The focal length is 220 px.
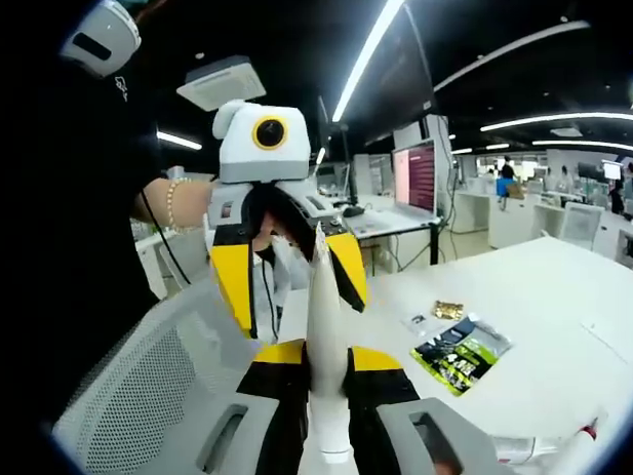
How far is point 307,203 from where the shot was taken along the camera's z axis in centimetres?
17.0

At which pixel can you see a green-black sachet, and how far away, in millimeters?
(461, 353), 242 millimeters

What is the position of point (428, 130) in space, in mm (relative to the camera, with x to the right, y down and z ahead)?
(396, -392, 639)

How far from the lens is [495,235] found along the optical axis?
2161 mm

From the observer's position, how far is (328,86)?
2972 mm

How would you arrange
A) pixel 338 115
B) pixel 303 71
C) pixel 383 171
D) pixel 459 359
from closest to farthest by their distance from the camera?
pixel 459 359 < pixel 303 71 < pixel 338 115 < pixel 383 171

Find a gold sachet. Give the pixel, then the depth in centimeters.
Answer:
(447, 310), 36.1 centimeters

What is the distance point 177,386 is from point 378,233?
1.841 ft

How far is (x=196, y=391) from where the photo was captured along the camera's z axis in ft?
0.639

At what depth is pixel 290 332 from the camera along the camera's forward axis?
392 mm

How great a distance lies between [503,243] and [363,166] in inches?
157.39

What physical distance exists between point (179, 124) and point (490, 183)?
17.160 ft

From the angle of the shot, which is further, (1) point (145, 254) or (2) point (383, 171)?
(2) point (383, 171)

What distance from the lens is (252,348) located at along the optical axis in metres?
0.307

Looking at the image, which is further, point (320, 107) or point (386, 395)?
point (320, 107)

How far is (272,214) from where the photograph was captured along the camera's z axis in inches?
7.67

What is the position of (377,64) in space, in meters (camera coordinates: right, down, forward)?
(0.861, -2.671, 2.422)

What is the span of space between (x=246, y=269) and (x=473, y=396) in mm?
304

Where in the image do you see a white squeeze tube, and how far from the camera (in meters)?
[324,307], 0.084 meters

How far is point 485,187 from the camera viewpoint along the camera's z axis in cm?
240.5
